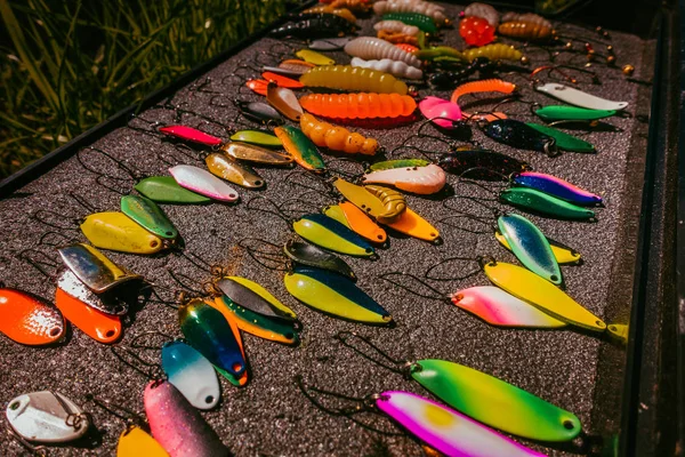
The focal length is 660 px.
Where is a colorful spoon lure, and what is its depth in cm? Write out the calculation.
Pixel: (541, 295)
Opposite edges: (484, 263), (605, 329)
Size in the image = sqrt((605 - 484)^2 + (329 - 263)^2) = 138 px
Actual size: about 3.3 cm
Distance from the camera = focal length * actual size / size in the image = 660 * 3.3 / 138 = 15.8 cm
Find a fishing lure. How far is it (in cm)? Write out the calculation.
Pixel: (485, 389)
Opposite edges: (337, 336), (577, 434)
Size in the image = sqrt((577 - 337)^2 + (434 - 336)^2) = 259 px
Actual size: about 5.3 cm
Distance from the camera = focal length * actual size / size in the image = 660 * 5.3 / 259 = 13.5 cm
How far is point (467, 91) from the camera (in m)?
0.24
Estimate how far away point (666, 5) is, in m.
0.29
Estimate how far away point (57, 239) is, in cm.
16.7
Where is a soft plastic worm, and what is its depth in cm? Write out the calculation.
Pixel: (359, 105)
Opposite edges: (300, 104), (416, 106)
Size in the image = sqrt((416 - 300)^2 + (106 - 104)^2) = 116 px
Actual size: about 3.8 cm
Distance from the camera = focal length * actual size / size in the image = 660 * 3.8 / 116 = 21.6 cm
